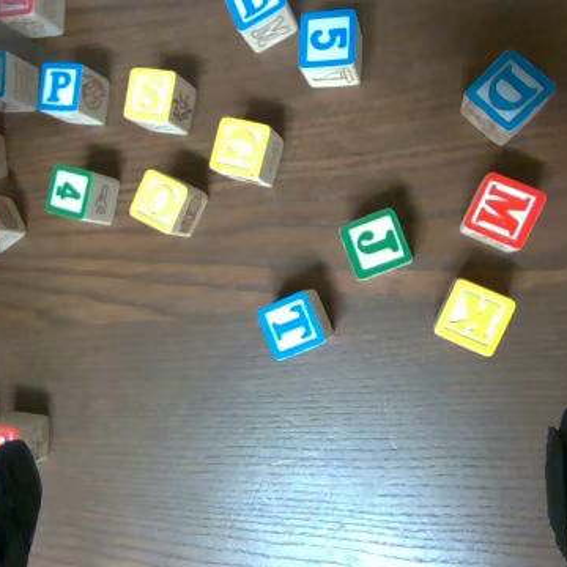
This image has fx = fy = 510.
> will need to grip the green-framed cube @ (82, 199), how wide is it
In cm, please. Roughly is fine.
My estimate is 4 cm.
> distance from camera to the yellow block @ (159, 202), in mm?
It's 297 mm away.
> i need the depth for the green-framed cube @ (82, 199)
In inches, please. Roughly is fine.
12 in or so.
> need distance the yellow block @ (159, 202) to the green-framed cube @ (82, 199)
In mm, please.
That's roughly 52 mm.
